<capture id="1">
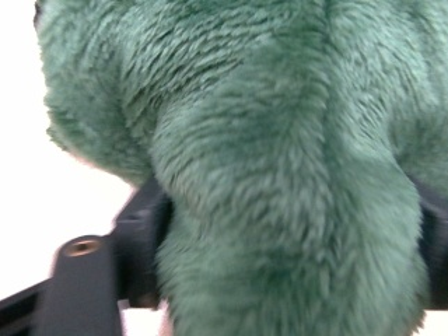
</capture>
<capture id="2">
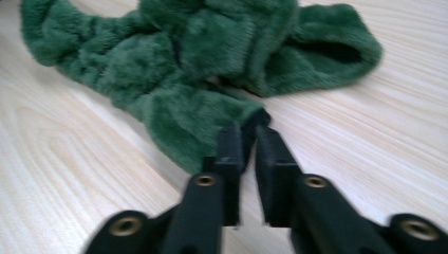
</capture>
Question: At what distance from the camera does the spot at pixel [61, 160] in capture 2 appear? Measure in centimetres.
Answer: 16.4 cm

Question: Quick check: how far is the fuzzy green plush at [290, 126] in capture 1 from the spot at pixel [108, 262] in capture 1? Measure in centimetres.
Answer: 4.9 cm

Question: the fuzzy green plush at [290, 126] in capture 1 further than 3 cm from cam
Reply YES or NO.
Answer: YES

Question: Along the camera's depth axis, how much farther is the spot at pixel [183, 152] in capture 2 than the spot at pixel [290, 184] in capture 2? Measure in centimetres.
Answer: 6.0 cm

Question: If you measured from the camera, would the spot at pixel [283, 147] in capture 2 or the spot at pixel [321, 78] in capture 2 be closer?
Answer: The spot at pixel [283, 147] in capture 2

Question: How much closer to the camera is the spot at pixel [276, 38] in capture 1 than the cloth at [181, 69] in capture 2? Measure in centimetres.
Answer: 9.6 cm

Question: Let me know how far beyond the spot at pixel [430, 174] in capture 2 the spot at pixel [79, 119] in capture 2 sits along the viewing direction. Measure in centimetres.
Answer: 4.2 cm

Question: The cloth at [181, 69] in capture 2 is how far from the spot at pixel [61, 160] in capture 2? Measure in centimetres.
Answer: 10.8 cm

